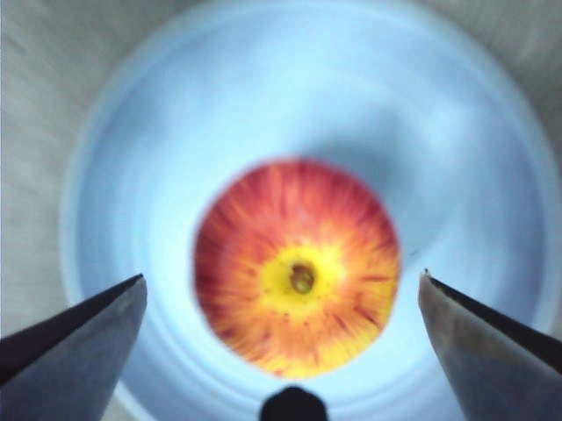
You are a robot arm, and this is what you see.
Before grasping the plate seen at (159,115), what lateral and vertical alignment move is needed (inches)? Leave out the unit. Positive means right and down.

[-2.4, -1.8]

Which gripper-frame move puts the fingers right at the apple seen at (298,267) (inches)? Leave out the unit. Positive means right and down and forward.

[+0.1, -0.5, -0.5]

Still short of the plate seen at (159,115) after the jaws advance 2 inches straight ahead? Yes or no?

Yes

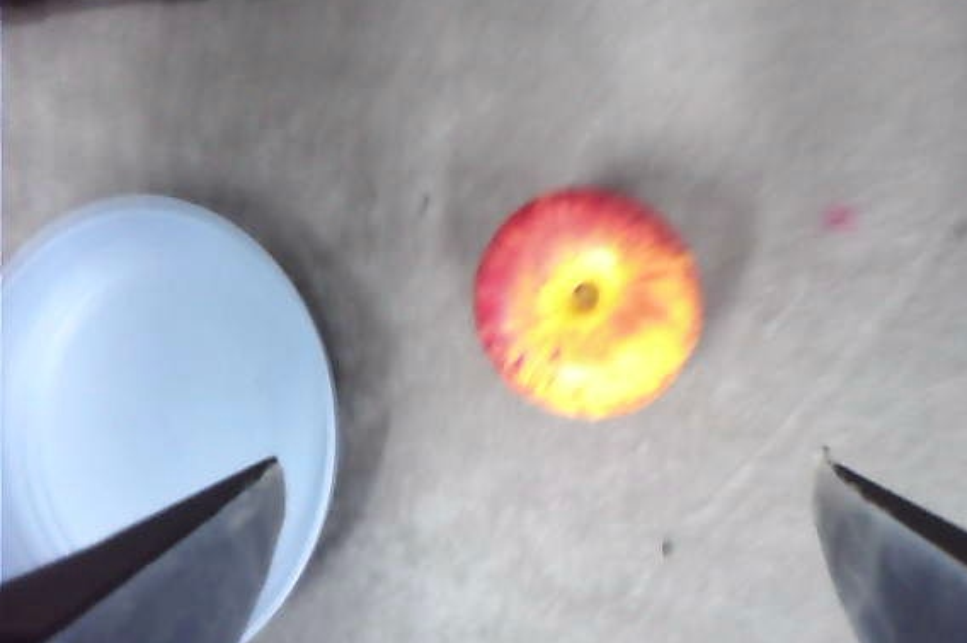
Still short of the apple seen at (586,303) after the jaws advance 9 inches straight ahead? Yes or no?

No

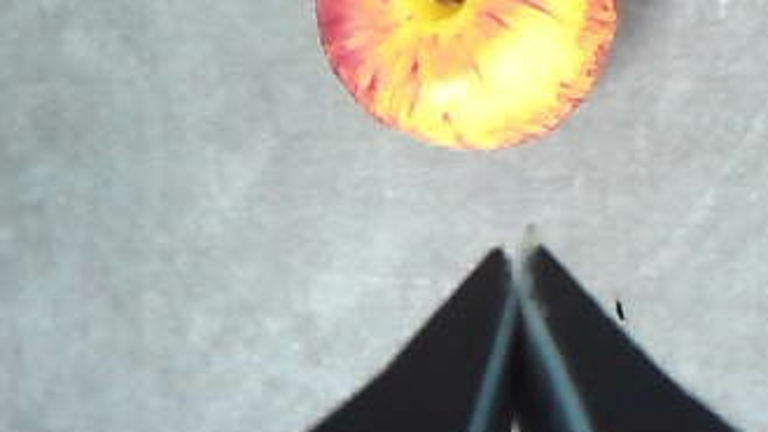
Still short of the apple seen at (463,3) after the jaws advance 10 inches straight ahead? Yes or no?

No

